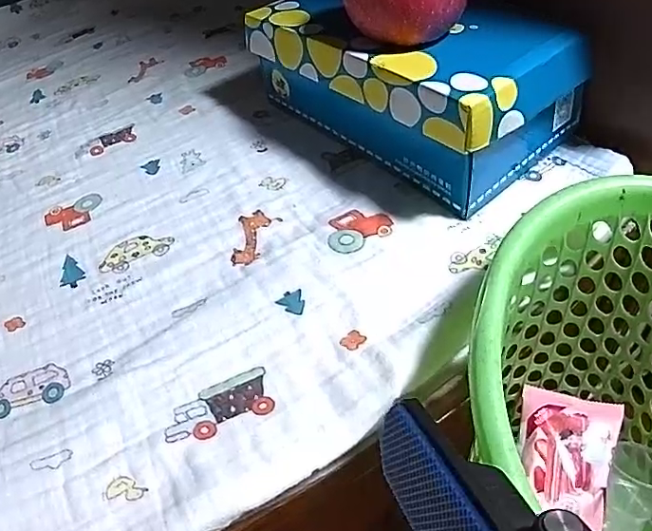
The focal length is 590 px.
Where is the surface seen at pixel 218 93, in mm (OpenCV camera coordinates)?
(-92, -154, 502)

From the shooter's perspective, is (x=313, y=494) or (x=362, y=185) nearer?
(x=313, y=494)

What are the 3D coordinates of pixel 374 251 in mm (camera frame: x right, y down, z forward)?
(29, -8, 350)

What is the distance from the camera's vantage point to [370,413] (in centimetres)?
27.3

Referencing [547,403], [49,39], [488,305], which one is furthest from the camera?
[49,39]

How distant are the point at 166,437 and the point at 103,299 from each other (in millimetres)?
110

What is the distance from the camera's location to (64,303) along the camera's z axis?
0.333 metres

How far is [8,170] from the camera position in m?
0.440

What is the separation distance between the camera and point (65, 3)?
2.301ft

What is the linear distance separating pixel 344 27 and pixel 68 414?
31.0 cm

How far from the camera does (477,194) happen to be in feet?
1.182

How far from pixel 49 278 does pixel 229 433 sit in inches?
6.74

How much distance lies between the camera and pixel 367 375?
11.26 inches

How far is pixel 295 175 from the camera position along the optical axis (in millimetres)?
414

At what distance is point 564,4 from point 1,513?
47.9 cm

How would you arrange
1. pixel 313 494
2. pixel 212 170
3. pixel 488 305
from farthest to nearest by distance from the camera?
pixel 212 170
pixel 313 494
pixel 488 305

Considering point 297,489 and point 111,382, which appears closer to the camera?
point 297,489

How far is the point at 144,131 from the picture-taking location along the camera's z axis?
18.37 inches

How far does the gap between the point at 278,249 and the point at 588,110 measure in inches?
10.48

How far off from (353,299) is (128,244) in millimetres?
155

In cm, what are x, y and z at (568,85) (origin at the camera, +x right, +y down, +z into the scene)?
(17.2, -11.6, 36.3)

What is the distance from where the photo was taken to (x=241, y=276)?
34.4cm

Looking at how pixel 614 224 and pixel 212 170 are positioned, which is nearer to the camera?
pixel 614 224
